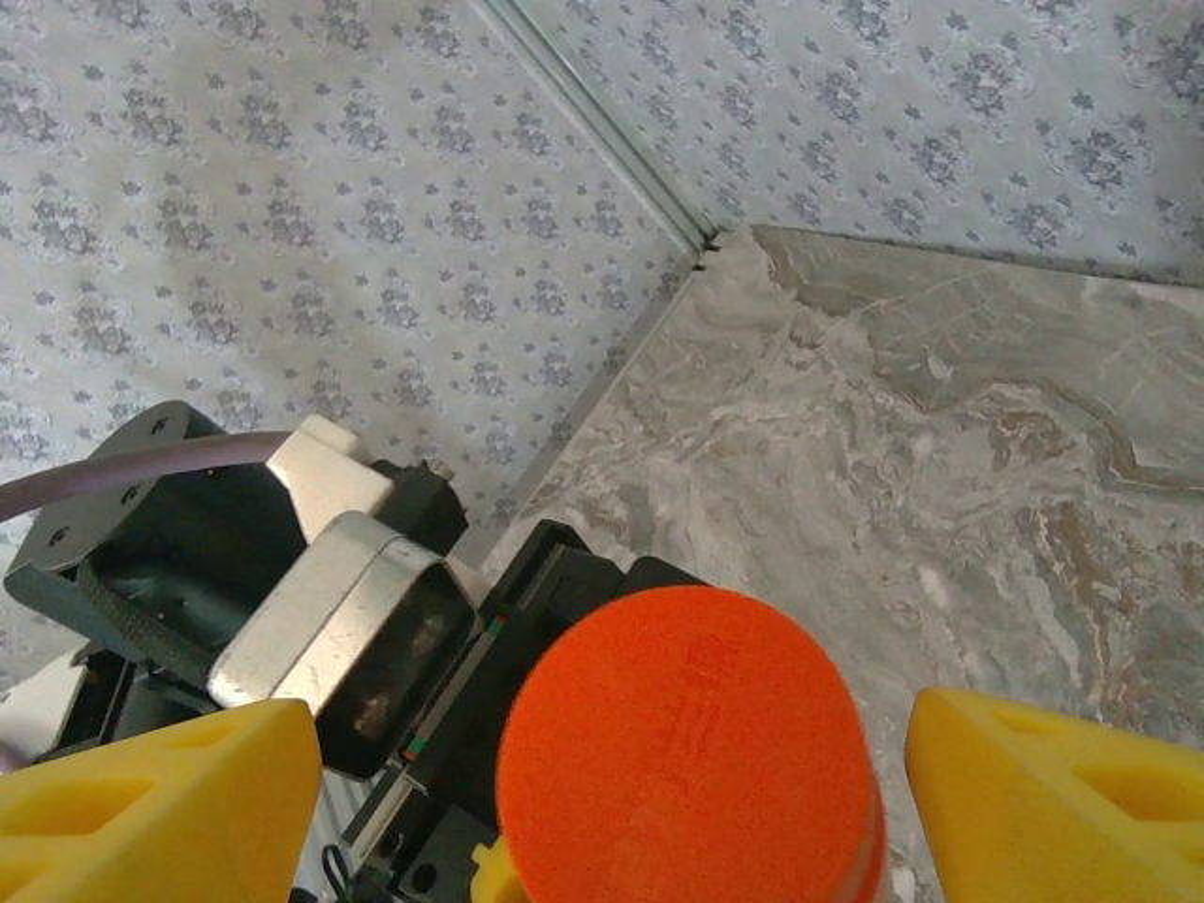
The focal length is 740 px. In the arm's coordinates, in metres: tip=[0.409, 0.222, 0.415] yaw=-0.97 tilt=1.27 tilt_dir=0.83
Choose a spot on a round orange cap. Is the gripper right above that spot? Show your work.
Round orange cap: pixel (685, 753)
Going straight down, the gripper lands: below the picture
Gap right in the picture: about 0.018 m
Gap up in the picture: about -0.010 m (measured in the arm's xy plane; from this camera angle, the point appears above the landing spot)
Picture right, in the arm's axes = (cos(yaw), sin(yaw)) = (cos(-0.97), sin(-0.97)) = (0.565, -0.825)
Picture up, in the arm's axes = (-sin(yaw), cos(yaw)) = (0.825, 0.565)
Move = gap right * picture right + gap up * picture up = 0.018 * (0.565, -0.825) + (-0.010) * (0.825, 0.565) = (0.002, -0.020) m
Target = tip + move = (0.409, 0.222) + (0.002, -0.020) = (0.411, 0.202) m
Length of the move = sqrt(0.002^2 + (-0.020)^2) = 0.02010 m
Lined up (within 0.02 m)? 0.02010 >= 0.02, so no
